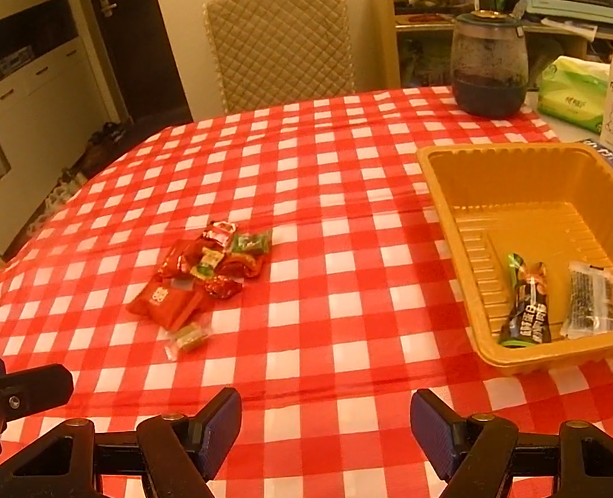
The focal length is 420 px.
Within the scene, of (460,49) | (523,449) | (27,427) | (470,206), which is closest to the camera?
(523,449)

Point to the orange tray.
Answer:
[443,184]

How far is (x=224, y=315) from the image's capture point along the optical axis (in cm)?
39.5

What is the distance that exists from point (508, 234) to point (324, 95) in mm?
1031

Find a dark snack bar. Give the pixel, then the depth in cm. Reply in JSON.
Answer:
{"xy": [526, 310], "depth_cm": 30.9}

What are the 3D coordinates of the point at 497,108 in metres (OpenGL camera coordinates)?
(0.295, 0.228, -0.605)

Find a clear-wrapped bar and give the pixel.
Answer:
(590, 302)

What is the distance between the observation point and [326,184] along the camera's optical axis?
21.16 inches

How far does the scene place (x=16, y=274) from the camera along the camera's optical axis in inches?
20.56

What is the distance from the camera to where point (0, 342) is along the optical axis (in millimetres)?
425

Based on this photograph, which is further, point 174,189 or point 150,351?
point 174,189

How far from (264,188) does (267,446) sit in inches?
13.80

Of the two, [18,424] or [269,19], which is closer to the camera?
[18,424]

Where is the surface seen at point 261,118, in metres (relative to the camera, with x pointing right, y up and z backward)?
(-0.081, 0.236, -0.751)

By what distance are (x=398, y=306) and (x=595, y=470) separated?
0.990 ft

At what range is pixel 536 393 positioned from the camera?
0.28 meters

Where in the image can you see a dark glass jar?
(489,63)

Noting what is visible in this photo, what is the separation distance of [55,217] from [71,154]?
7.759ft

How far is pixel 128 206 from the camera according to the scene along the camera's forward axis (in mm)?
598

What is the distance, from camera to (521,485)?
0.704 feet

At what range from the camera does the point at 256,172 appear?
59.7cm
